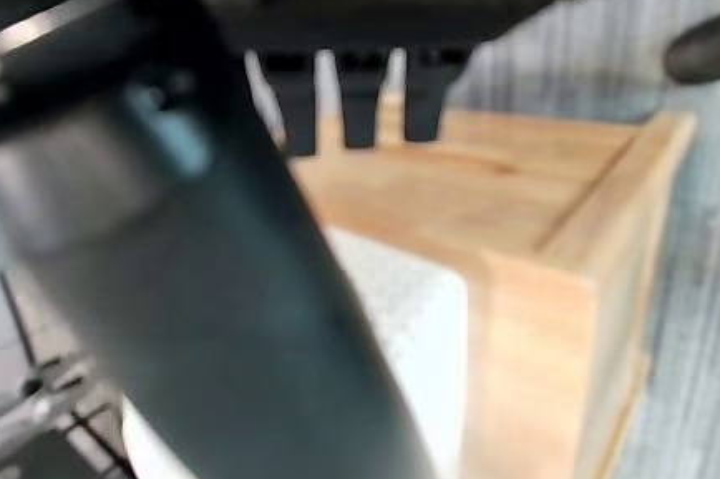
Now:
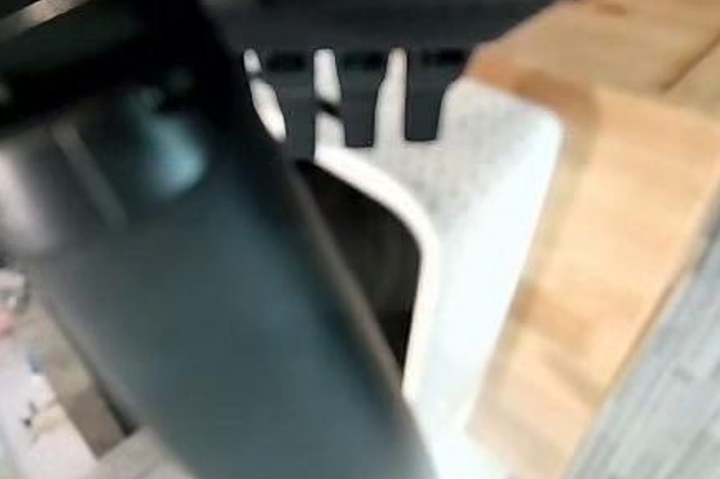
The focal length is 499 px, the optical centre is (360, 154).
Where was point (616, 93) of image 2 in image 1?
[498, 255]
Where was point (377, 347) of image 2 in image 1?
on the gripper
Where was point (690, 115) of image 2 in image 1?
[556, 272]
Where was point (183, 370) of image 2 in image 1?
on the gripper
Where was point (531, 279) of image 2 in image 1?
[470, 428]
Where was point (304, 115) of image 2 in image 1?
on the gripper
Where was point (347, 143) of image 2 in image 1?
on the gripper
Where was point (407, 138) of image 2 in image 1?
on the gripper
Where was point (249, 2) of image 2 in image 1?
on the gripper
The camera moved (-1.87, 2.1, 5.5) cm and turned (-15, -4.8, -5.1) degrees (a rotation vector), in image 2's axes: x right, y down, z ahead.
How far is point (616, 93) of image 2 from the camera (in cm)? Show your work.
In image 1: (498, 255)
Lens distortion: small
Corrected for the turn = (498, 255) rotated by (15, 4.8, 5.1) degrees = (537, 138)
Shift in x = 537 - 616 = -79 px
Pixels from centre = 537 - 360 = 177 px
Depth = (focal length · move right - pixels from centre · move ahead) / shift = (499 · (-1.87) - 177 · 5.5) / (-79) = (-933.13 - 973.5) / (-79) = -1906.63 / (-79) = 24.1 cm
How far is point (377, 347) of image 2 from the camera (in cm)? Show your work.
In image 1: it moves with the camera, so can't triangulate
Depth ≈ 8.0 cm
